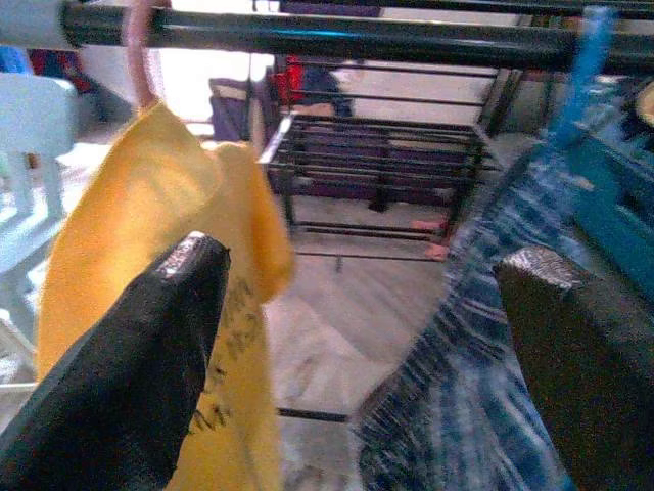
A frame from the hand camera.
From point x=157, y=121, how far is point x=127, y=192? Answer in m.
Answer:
0.038
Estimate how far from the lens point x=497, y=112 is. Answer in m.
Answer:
1.084
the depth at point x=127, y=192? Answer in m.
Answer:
0.197
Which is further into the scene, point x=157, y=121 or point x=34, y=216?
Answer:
point x=34, y=216
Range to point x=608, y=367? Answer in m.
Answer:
0.065
